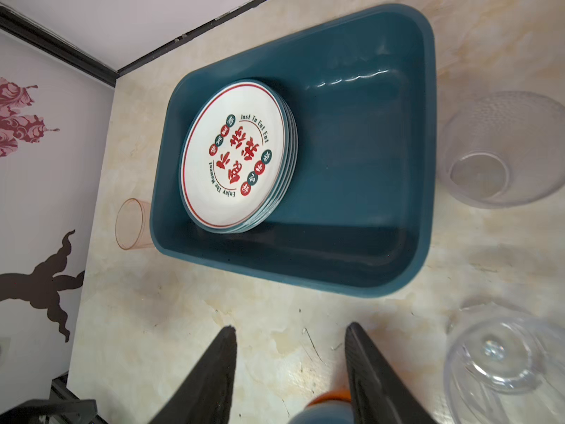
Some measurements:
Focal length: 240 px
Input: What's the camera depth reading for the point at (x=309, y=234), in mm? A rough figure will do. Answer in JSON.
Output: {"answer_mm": 295}
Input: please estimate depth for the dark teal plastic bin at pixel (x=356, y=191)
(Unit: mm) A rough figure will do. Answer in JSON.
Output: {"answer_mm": 271}
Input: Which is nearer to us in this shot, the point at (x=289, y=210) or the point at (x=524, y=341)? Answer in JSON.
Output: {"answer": "point at (x=524, y=341)"}
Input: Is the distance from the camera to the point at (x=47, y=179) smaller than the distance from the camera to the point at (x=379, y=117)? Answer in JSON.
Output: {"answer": false}
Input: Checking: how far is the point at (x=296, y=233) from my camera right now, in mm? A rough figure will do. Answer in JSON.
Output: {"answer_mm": 305}
